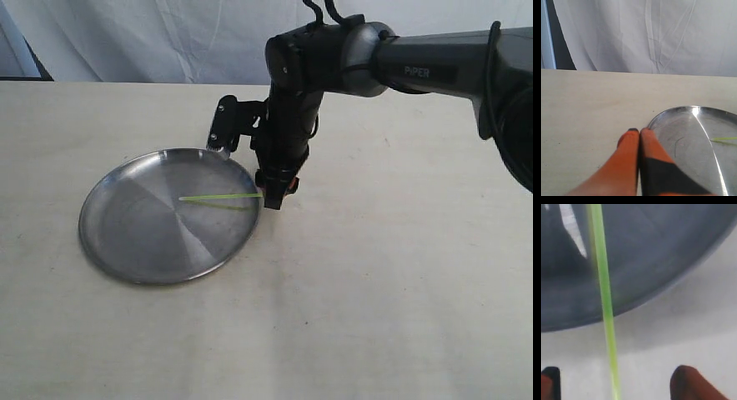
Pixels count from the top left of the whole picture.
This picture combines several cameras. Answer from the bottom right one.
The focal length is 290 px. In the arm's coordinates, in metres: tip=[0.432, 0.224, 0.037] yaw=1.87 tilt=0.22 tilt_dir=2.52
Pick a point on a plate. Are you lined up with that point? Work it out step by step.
Plate: pixel (699, 240)
Spot straight below the gripper: (602, 344)
Error right in the image ≈ 0.051 m
Error up in the image ≈ 0.061 m
Image right, in the arm's axes = (cos(yaw), sin(yaw)) = (cos(1.87), sin(1.87)) = (-0.295, 0.956)
Image up, in the arm's axes = (-sin(yaw), cos(yaw)) = (-0.956, -0.295)
Move = error right × image right + error up × image up = 0.051 × (-0.295, 0.956) + 0.061 × (-0.956, -0.295) = (-0.073, 0.031) m
Goal = tip + move = (0.432, 0.224) + (-0.073, 0.031) = (0.359, 0.255) m
Distance to move = √((-0.073)² + 0.031²) = 0.079 m
Lined up (within 0.02 m)? 0.079 ≥ 0.02, so no
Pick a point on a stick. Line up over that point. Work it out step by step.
Stick: pixel (602, 276)
Spot straight below the gripper: (602, 344)
Error right in the image ≈ -0.001 m
Error up in the image ≈ 0.041 m
Image right, in the arm's axes = (cos(yaw), sin(yaw)) = (cos(1.87), sin(1.87)) = (-0.295, 0.956)
Image up, in the arm's axes = (-sin(yaw), cos(yaw)) = (-0.956, -0.295)
Move = error right × image right + error up × image up = -0.001 × (-0.295, 0.956) + 0.041 × (-0.956, -0.295) = (-0.039, -0.013) m
Goal = tip + move = (0.432, 0.224) + (-0.039, -0.013) = (0.393, 0.211) m
Distance to move = √((-0.039)² + (-0.013)²) = 0.041 m
Lined up before moving (within 0.02 m)? 0.041 ≥ 0.02, so no
